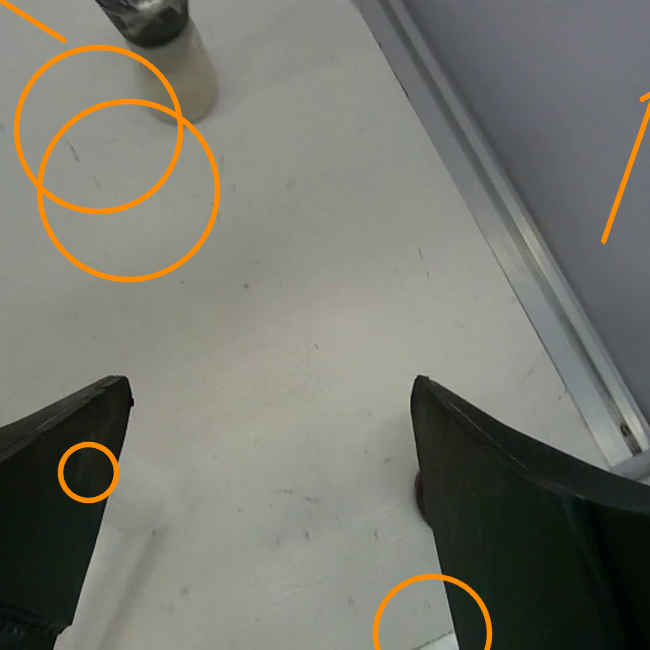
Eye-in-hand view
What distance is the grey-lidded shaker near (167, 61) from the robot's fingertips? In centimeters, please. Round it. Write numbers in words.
thirty-two centimetres
